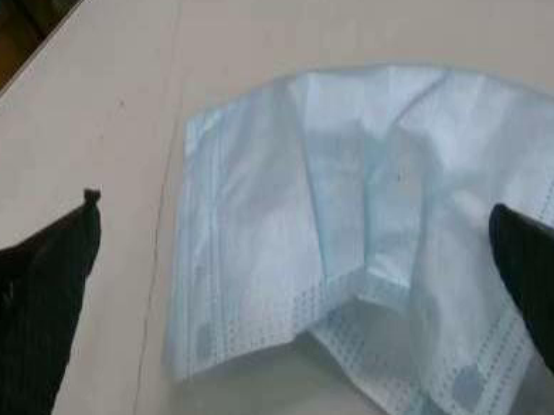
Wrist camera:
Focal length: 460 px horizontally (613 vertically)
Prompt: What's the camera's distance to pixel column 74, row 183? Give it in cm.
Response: 19.8 cm

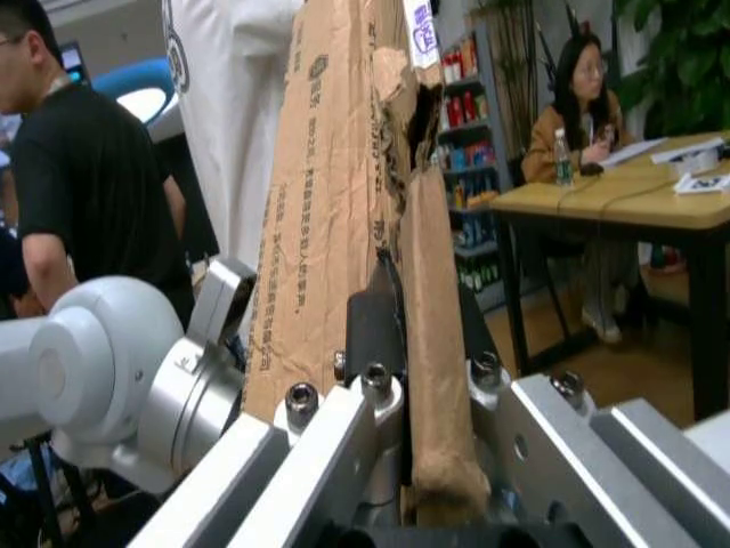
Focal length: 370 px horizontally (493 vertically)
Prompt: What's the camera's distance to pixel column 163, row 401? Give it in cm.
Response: 25.7 cm

